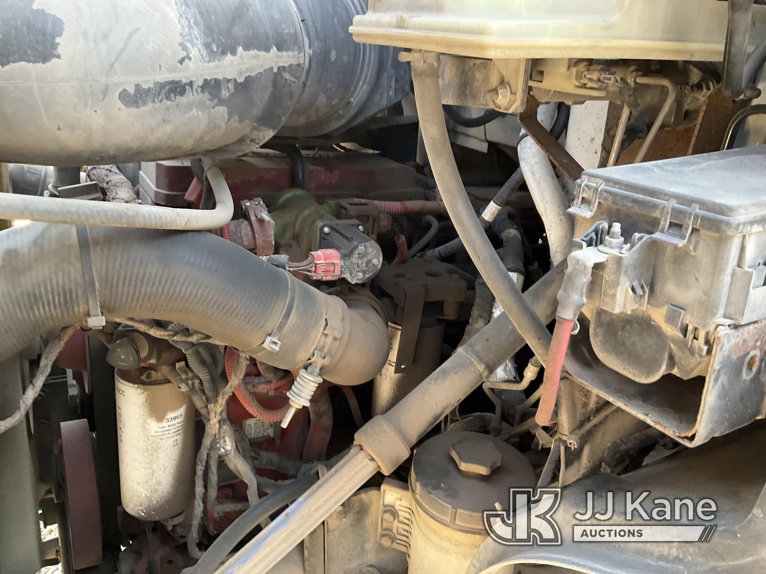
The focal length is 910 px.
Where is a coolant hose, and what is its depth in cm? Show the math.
Pixel: (467, 213)
Opposite edges: (412, 64), (543, 362)
Span in pixels = √((543 − 412)² + (362 − 64)²) = 326 px
Real span ≈ 45.1 cm
Distance from the camera = focal length × real span / span in pixels = 910 × 45.1 / 326 = 125.9 cm
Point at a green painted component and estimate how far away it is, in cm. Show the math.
Pixel: (299, 220)
Opposite edges: (280, 251), (311, 196)
Span in pixels = √((311 − 280)² + (251 − 196)²) = 63 px
Real span ≈ 11.7 cm
Distance from the camera = focal length × real span / span in pixels = 910 × 11.7 / 63 = 169.0 cm
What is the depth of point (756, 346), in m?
1.032
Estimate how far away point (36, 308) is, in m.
1.257
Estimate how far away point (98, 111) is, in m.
1.206
